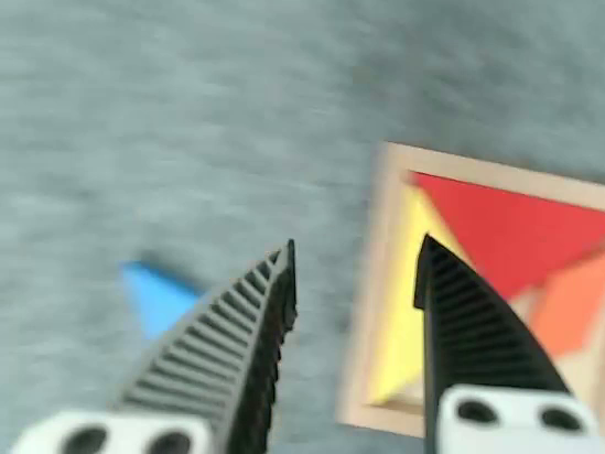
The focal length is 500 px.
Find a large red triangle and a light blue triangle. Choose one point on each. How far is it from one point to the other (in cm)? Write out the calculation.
Large red triangle: pixel (518, 238), depth ≈ 18.3 cm
Light blue triangle: pixel (162, 300), depth ≈ 19.3 cm
Difference in the image plane ≈ 13.6 cm
Depth difference = 19.3 - 18.3 = 1.0 cm
Total distance = √(difference in the image plane² + depth difference²) = √(13.6² + 1.0²) = 13.6 cm
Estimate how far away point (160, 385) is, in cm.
8.1
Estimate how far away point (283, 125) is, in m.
0.191
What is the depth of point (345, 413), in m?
0.206
